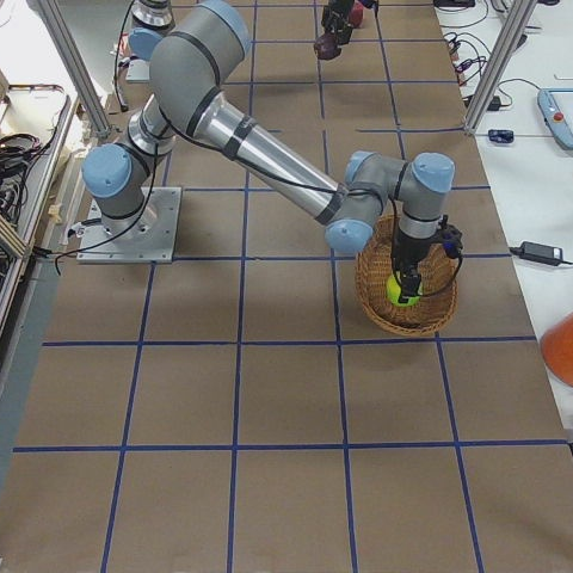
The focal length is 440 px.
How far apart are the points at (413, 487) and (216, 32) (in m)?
0.940
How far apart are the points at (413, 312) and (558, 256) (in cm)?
50.9
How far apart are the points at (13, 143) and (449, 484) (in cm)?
252.0
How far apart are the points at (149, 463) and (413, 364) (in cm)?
62.6
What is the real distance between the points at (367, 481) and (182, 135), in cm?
76.4
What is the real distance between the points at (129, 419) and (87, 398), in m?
0.114
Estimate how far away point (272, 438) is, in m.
0.954
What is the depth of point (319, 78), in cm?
156.0
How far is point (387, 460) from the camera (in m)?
0.932
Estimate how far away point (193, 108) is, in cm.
70.6
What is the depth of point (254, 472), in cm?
92.2
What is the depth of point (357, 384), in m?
1.011
